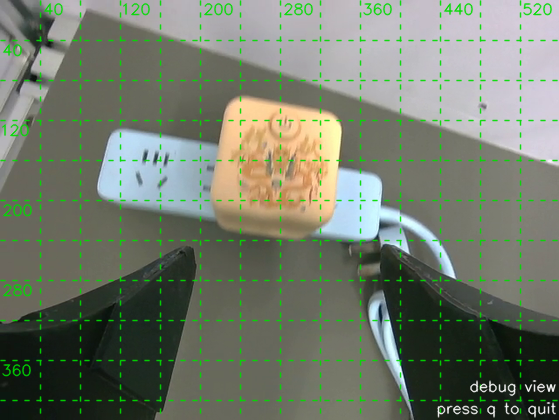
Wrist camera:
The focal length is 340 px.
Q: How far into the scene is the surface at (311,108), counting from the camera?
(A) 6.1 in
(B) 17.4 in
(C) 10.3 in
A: C
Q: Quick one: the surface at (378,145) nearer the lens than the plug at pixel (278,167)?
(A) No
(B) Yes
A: A
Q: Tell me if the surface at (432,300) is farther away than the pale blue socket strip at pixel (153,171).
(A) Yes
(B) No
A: B
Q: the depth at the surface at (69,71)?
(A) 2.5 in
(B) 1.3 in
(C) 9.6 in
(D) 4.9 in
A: C
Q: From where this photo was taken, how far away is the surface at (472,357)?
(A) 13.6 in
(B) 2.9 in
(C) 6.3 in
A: B
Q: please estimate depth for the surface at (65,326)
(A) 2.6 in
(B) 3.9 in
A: A
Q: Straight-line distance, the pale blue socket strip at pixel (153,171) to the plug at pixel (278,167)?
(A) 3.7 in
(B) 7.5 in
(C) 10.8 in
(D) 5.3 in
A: A
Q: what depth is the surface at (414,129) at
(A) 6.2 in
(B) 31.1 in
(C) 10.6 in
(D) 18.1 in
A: C
